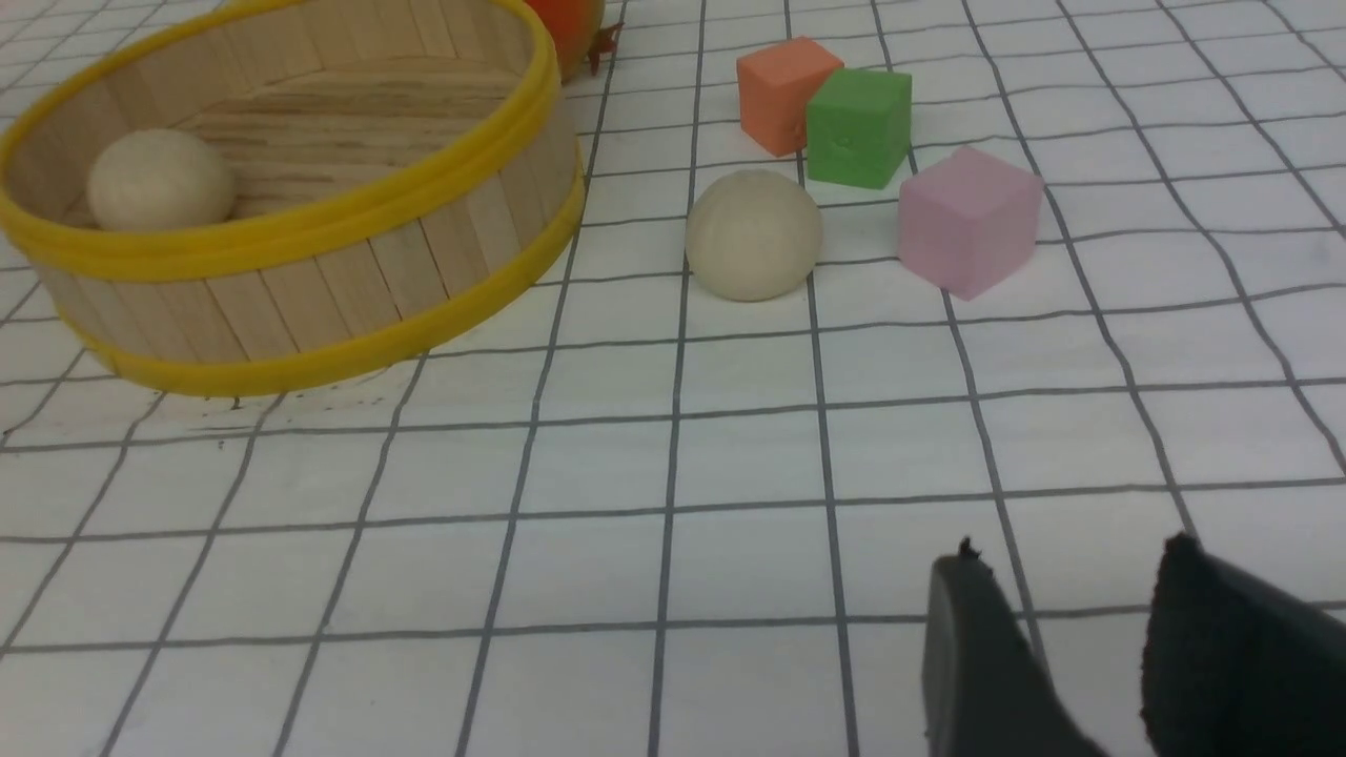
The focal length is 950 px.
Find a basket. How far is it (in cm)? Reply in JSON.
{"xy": [314, 222], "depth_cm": 31.2}
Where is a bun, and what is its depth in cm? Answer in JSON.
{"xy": [159, 179], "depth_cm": 36.4}
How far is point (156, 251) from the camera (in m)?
0.311
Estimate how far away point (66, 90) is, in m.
0.407
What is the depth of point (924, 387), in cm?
30.9
